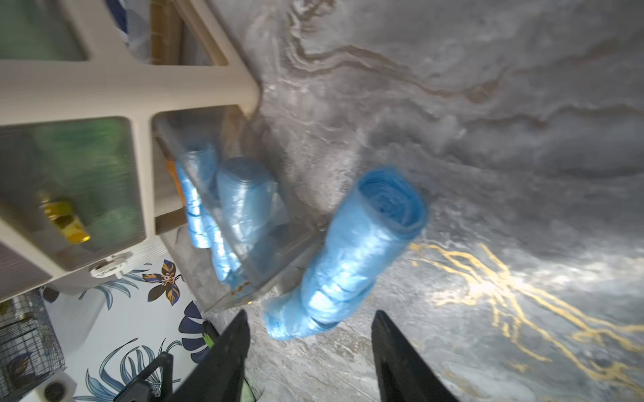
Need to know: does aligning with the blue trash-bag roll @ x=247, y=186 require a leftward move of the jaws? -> Yes
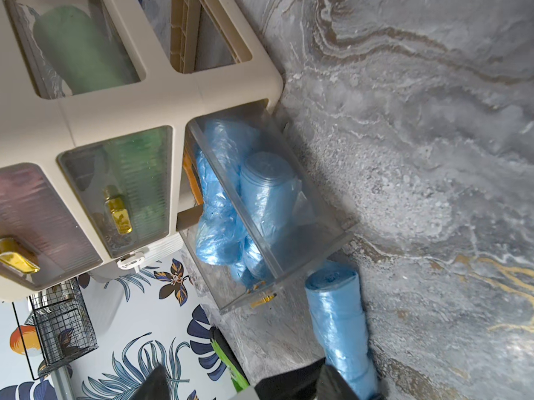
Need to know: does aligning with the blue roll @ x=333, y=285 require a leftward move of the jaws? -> No
